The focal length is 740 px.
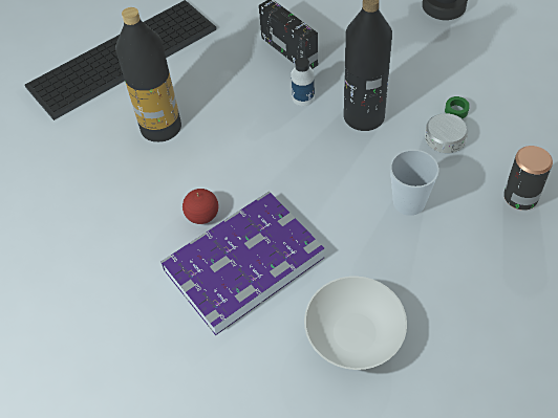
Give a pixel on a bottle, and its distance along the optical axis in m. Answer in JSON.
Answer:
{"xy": [367, 67], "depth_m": 1.393}

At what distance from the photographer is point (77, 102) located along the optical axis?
1.615 meters

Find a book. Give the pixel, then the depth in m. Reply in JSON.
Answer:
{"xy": [242, 261], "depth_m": 1.341}

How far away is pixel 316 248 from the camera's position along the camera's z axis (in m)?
1.348

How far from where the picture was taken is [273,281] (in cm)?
131.4

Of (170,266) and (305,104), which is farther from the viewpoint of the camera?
(305,104)

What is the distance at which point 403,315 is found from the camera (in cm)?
125.0

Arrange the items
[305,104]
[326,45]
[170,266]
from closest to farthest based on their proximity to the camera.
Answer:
[170,266]
[305,104]
[326,45]

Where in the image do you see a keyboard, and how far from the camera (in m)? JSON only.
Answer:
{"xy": [104, 64], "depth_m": 1.674}

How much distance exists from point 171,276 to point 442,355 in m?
0.496

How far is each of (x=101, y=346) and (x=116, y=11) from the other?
88.4 cm

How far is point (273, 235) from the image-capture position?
4.493 feet

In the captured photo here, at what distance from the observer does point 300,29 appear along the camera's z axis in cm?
158.7

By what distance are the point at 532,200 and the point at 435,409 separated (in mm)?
443

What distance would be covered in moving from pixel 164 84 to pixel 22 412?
639 mm

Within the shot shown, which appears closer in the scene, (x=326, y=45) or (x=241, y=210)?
(x=241, y=210)

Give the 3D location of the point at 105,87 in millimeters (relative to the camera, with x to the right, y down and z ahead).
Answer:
(-383, -269, 1638)

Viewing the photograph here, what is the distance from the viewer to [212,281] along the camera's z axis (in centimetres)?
132.1

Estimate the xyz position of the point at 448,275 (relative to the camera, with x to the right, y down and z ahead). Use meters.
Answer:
(0.307, 0.119, 1.340)

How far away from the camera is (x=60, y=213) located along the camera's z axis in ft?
4.806
